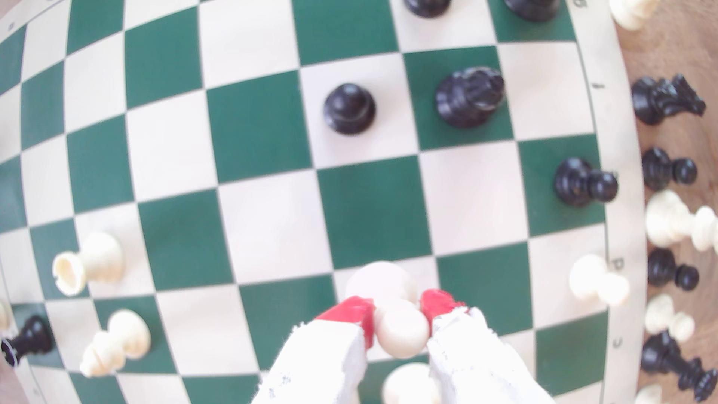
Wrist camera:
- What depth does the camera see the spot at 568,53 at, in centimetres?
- The spot at 568,53 sits about 16.0 centimetres away.
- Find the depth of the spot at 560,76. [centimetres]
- I'd say 16.1 centimetres.
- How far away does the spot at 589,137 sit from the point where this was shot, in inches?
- It's roughly 6.4 inches from the lens.
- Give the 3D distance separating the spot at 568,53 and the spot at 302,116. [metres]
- Roughly 0.106 metres.
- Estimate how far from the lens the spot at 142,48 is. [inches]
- The camera is 6.0 inches from the spot at 142,48.
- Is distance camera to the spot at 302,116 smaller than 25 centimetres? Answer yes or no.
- Yes
